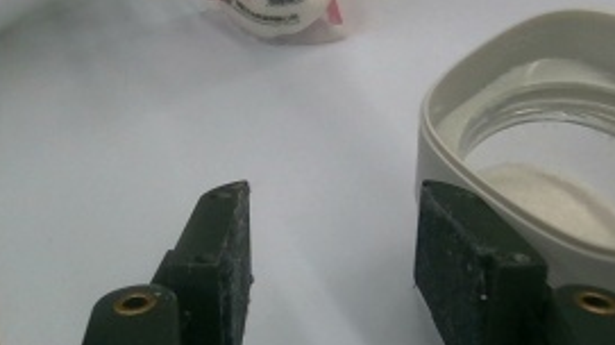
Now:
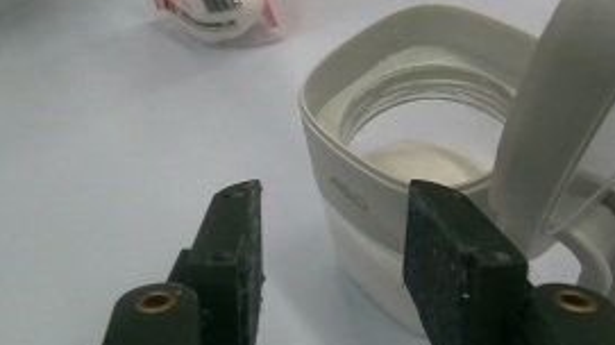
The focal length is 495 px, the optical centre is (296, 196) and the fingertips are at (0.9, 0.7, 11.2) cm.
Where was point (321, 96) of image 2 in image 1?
[443, 107]
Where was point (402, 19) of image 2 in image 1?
[541, 25]
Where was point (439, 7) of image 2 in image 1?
[591, 14]
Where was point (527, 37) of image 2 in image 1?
out of view
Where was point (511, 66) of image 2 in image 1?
out of view
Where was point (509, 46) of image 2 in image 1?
out of view
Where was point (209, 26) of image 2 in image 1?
[268, 19]
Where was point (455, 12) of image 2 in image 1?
[612, 21]
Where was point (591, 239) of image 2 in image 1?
out of view
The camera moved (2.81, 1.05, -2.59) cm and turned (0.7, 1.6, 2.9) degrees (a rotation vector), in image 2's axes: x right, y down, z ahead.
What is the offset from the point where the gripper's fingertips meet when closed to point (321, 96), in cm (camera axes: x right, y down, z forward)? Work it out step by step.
Same point in image 1: (443, 107)
Lens distortion: small
With the camera's turn undone = (443, 107) rotated by (-0.7, -1.6, -2.9) degrees = (423, 107)
Disparity in x = 423 - 321 = 102 px
Pixels from centre = 423 - 296 = 127 px
Depth = (focal length * move right - pixels from centre * move ahead) / disparity = (495 * 2.81 - 127 * (-2.59)) / 102 = (1390.95 - (-328.93)) / 102 = 1719.88 / 102 = 16.9 cm
Right of the camera = (x - centre x) * depth / focal length = (321 - 296) * 16.9 / 495 = 0.9 cm
Down from the camera = (y - centre y) * depth / focal length = (96 - 196) * 16.9 / 495 = -3.4 cm
Offset = (right, down, depth) - fingertips = (0.9, -3.4, 16.9) - (0.9, 0.7, 11.2) = (0.0, -4.1, 5.7) cm
Would the fingertips close on that exact spot? no
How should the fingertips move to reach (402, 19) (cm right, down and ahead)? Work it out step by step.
Same point in image 1: (541, 25)
Lens distortion: small
With the camera's turn undone = (541, 25) rotated by (-0.7, -1.6, -2.9) degrees = (514, 22)
Disparity in x = 514 - 402 = 112 px
Pixels from centre = 514 - 296 = 218 px
Depth = (focal length * move right - pixels from centre * move ahead) / disparity = (495 * 2.81 - 218 * (-2.59)) / 112 = (1390.95 - (-564.62)) / 112 = 1955.57 / 112 = 17.5 cm
Right of the camera = (x - centre x) * depth / focal length = (402 - 296) * 17.5 / 495 = 3.7 cm
Down from the camera = (y - centre y) * depth / focal length = (19 - 196) * 17.5 / 495 = -6.3 cm
Offset = (right, down, depth) - fingertips = (3.7, -6.3, 17.5) - (0.9, 0.7, 11.2) = (2.8, -7.0, 6.3) cm
Would the fingertips close on that exact spot? no
